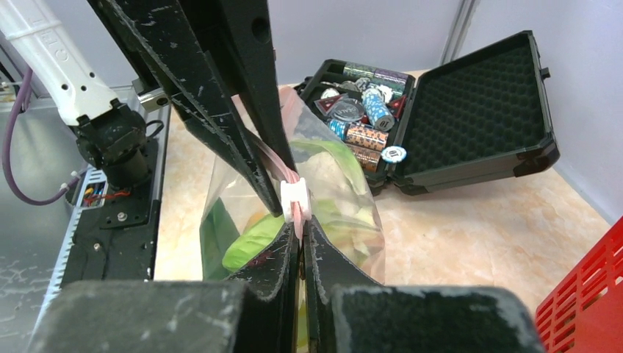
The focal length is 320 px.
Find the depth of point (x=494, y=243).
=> 48.0 centimeters
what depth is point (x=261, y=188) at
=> 14.8 centimeters
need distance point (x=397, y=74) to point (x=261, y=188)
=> 60.4 centimeters
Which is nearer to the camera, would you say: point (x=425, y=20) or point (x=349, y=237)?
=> Point (x=349, y=237)
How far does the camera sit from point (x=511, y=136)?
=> 42.9 centimeters
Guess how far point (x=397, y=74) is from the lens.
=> 66.9 centimeters
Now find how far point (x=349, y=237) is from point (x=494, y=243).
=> 38.9 centimeters
